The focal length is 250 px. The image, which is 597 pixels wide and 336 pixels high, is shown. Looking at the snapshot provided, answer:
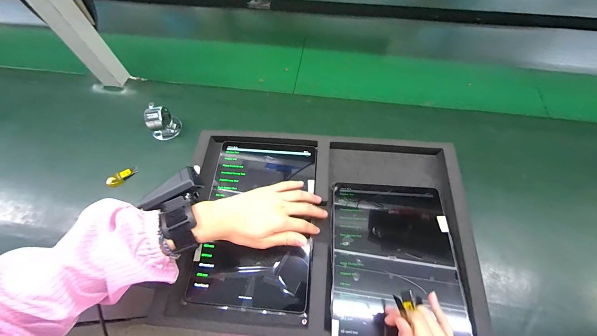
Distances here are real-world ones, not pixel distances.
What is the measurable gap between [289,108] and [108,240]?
378 millimetres

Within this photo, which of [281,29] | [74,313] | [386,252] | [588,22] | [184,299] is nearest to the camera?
[74,313]

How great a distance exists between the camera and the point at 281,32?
1.066m

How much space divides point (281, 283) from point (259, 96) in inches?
13.82

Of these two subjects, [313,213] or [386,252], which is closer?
[313,213]

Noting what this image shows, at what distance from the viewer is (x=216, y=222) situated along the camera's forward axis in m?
0.293

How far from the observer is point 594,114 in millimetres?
485

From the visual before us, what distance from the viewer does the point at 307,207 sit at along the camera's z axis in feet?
1.151

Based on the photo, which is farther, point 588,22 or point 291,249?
point 588,22

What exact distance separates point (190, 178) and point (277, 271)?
0.179 metres

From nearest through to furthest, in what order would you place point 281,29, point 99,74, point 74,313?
point 74,313 → point 99,74 → point 281,29

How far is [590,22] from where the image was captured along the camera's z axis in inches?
23.36

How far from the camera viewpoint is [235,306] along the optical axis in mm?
346

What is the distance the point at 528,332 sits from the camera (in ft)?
1.151

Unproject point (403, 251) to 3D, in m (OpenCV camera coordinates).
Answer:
(0.376, 0.301, 0.912)

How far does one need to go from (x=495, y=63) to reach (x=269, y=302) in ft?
2.289

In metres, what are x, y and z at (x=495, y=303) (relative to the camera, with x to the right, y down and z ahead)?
(0.290, 0.200, 0.374)

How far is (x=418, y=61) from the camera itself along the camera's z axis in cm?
57.9

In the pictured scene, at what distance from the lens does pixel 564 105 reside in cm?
50.9

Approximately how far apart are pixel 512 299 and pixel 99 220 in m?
0.542

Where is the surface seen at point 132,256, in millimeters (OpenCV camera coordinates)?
(-159, 85, 244)

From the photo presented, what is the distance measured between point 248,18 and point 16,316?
1.178 m

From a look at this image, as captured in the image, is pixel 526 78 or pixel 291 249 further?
pixel 526 78
